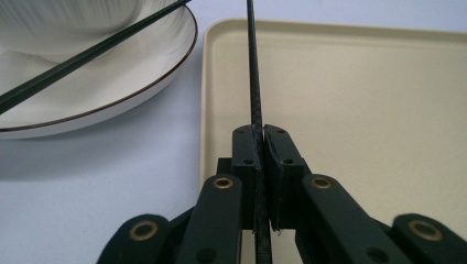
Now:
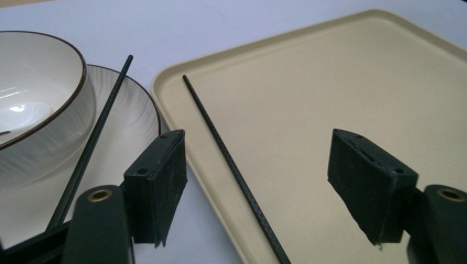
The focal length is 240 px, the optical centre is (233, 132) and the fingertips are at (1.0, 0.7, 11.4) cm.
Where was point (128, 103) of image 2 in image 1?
[175, 34]
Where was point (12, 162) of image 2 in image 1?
[18, 10]
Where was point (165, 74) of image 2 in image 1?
[229, 25]
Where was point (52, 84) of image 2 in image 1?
out of view
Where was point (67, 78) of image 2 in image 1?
out of view
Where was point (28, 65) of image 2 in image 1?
out of view
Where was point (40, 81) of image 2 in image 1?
out of view
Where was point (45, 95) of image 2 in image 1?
out of view
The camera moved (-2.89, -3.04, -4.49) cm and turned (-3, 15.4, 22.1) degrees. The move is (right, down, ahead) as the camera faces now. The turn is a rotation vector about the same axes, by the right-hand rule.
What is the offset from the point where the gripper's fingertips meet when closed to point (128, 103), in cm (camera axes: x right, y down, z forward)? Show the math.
Same point in image 1: (175, 34)
Lens distortion: small
Without the rotation = (175, 34) rotated by (3, -15.4, -22.1) degrees = (57, 52)
Parallax in x = 57 − 128 = -71 px
Pixels from centre = 57 − 233 = -176 px
Depth = (focal length × move right − pixels from centre × move ahead) / parallax = (240 × (-2.89) − (-176) × (-4.49)) / (-71) = (-693.6 − 790.24) / (-71) = -1483.84 / (-71) = 20.9 cm
Right of the camera = (x − centre x) × depth / focal length = (128 − 233) × 20.9 / 240 = -9.1 cm
Down from the camera = (y − centre y) × depth / focal length = (103 − 132) × 20.9 / 240 = -2.5 cm
From the fingertips = (right, down, depth) − fingertips = (-9.1, -2.5, 20.9) − (1.0, 0.7, 11.4) = (-10.1, -3.2, 9.5) cm
Would closing now pinch that exact spot? no
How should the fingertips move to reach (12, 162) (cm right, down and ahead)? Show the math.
Same point in image 1: (18, 10)
Lens distortion: small
Without the rotation = (18, 10) rotated by (3, -15.4, -22.1) degrees = (-204, 86)
Parallax in x = -204 − 12 = -216 px
Pixels from centre = -204 − 233 = -437 px
Depth = (focal length × move right − pixels from centre × move ahead) / parallax = (240 × (-2.89) − (-437) × (-4.49)) / (-216) = (-693.6 − 1962.13) / (-216) = -2655.73 / (-216) = 12.3 cm
Right of the camera ≈ -11.5 cm
Down from the camera ≈ 1.6 cm
From the fingertips = (right, down, depth) − fingertips = (-11.5, 1.6, 12.3) − (1.0, 0.7, 11.4) = (-12.5, 0.9, 0.9) cm
Would closing now pinch that exact spot? no
